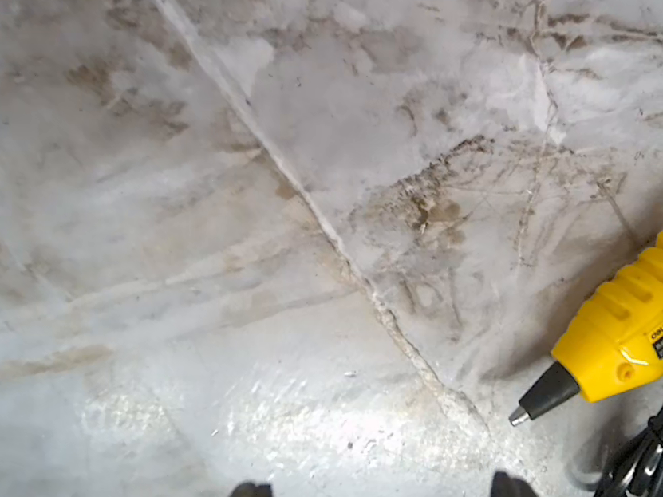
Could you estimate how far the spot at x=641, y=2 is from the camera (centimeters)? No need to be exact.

about 19 centimeters

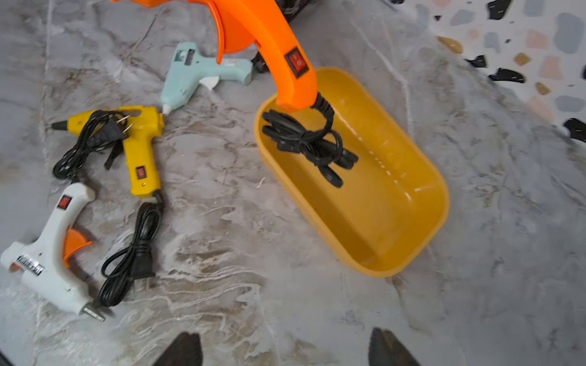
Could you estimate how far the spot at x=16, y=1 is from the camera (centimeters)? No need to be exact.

about 42 centimeters

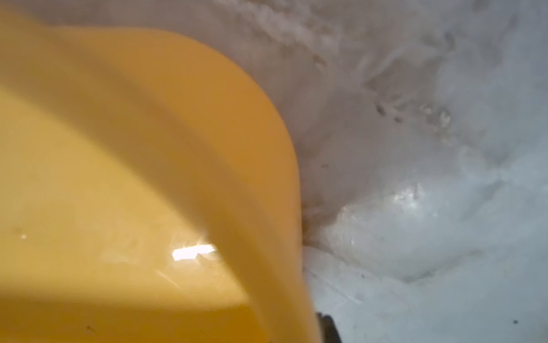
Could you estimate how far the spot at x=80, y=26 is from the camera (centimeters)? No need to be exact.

about 10 centimeters

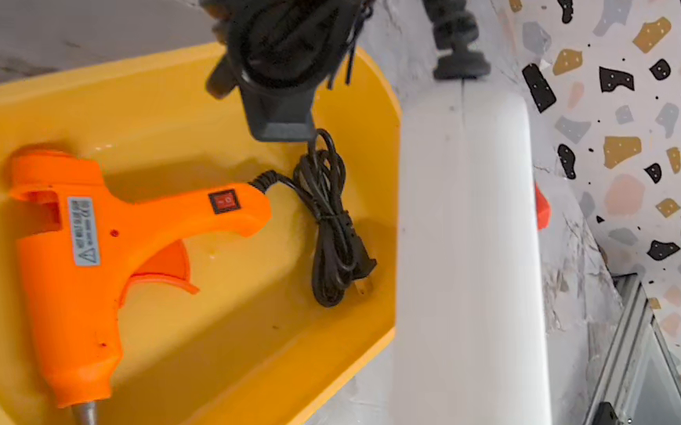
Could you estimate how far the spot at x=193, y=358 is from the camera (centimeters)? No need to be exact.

about 30 centimeters

